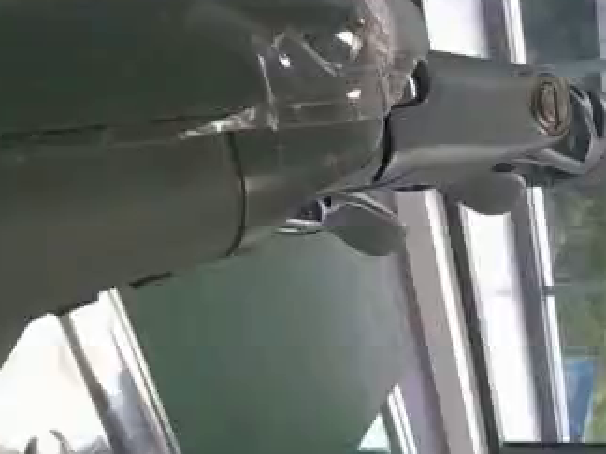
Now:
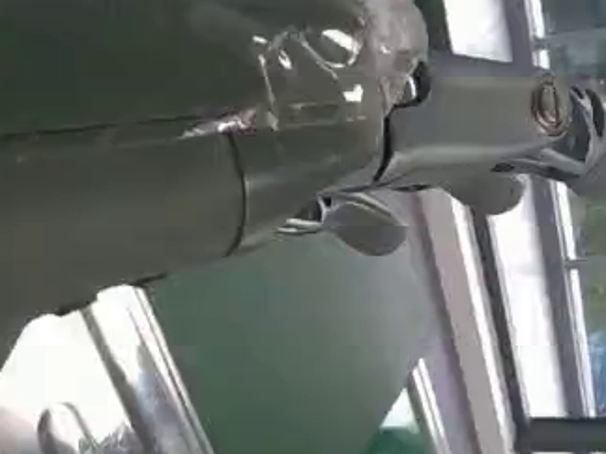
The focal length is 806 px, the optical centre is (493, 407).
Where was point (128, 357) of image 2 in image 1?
[111, 384]
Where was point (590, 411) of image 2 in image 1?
[564, 436]
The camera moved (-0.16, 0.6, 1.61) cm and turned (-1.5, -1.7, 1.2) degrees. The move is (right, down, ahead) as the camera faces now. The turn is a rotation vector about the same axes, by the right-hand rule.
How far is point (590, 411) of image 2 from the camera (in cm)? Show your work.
Same point in image 1: (564, 436)
Lens distortion: small
Without the rotation = (564, 436) rotated by (1.5, 1.7, -1.2) degrees = (588, 413)
Parallax in x = 588 - 590 = -2 px, too small to triangulate
Depth ≈ 311.4 cm
